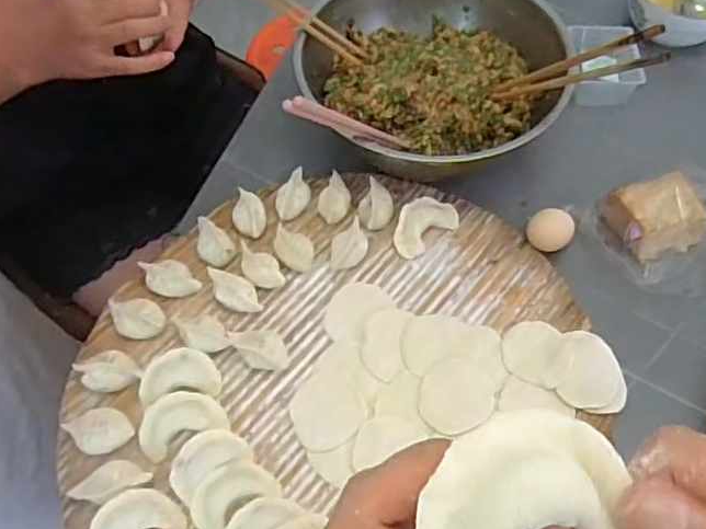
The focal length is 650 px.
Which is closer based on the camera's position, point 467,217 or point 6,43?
point 6,43

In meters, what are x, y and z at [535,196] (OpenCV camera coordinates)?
(0.189, -0.070, 0.653)

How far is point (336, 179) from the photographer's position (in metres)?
0.623

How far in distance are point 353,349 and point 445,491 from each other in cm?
39.6

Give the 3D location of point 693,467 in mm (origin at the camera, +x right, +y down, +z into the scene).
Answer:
(88, 52, 159)

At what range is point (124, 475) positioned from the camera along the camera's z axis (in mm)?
506

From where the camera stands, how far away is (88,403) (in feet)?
1.820

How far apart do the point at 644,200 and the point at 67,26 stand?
505 millimetres

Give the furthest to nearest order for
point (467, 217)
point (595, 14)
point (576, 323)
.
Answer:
point (595, 14), point (467, 217), point (576, 323)

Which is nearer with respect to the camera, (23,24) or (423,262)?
(23,24)

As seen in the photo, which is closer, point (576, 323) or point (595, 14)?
point (576, 323)

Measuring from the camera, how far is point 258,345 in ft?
1.764

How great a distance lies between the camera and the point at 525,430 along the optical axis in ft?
0.543

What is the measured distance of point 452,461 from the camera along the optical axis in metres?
0.160

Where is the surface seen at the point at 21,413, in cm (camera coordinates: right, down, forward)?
(-31.3, 14.2, 67.3)

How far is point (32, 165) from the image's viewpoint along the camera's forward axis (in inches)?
32.56

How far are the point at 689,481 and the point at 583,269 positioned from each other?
1.528 feet

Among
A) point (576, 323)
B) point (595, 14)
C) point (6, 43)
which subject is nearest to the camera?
point (6, 43)

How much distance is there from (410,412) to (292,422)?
94 mm

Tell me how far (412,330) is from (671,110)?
15.89 inches

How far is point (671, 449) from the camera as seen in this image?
6.42 inches

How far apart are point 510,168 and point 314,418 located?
1.047ft

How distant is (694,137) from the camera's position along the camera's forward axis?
0.666 meters
